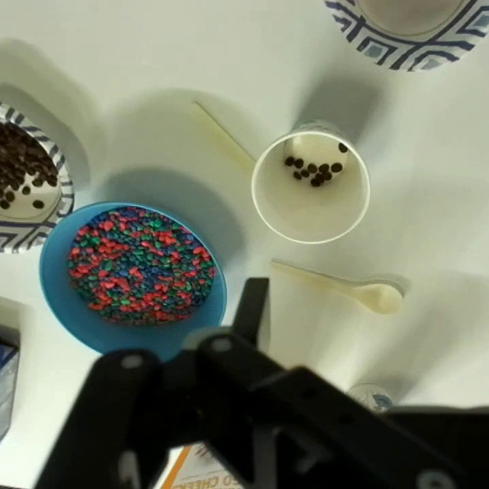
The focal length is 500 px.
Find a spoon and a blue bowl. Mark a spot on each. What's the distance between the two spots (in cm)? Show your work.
Spoon: at (378, 294), depth ≈ 53.2 cm
Blue bowl: at (106, 337), depth ≈ 50.9 cm
Offset across the image ≈ 28.4 cm
Depth offset = 53.2 - 50.9 = 2.3 cm
Straight-line distance = √(offset across the image² + depth offset²) = √(28.4² + 2.3²) = 28.5 cm
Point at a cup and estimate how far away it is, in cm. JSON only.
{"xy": [312, 208], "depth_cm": 43.0}
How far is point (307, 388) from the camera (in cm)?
9.3
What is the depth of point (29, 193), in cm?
49.9
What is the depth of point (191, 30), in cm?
42.8
